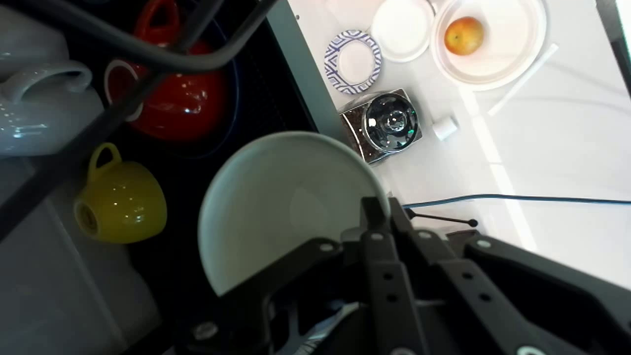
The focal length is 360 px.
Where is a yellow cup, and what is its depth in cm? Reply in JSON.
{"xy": [123, 202], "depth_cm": 38.1}
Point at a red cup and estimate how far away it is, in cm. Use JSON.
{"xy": [182, 98], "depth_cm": 28.1}
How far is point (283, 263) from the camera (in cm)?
11.2
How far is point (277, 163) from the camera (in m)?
0.19
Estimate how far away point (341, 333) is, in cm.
8.7
